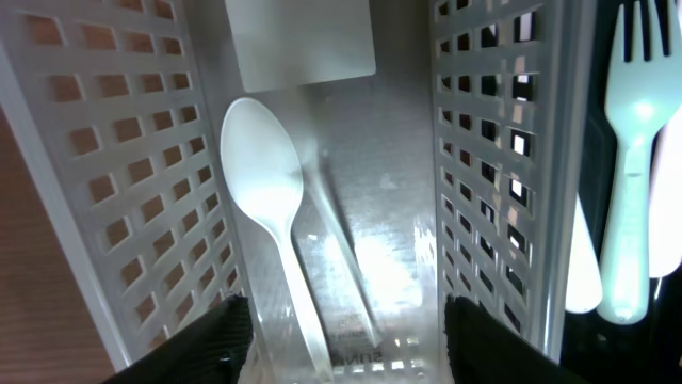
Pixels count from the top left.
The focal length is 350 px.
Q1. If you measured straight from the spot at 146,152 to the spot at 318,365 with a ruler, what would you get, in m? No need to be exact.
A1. 0.16m

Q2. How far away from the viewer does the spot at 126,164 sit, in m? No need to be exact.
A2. 0.11m

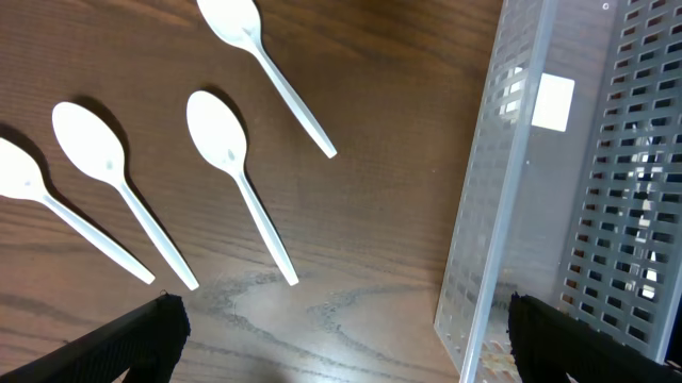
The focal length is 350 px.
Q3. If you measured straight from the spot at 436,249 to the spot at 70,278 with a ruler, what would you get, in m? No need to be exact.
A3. 0.30m

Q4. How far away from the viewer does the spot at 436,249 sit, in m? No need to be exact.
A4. 0.30m

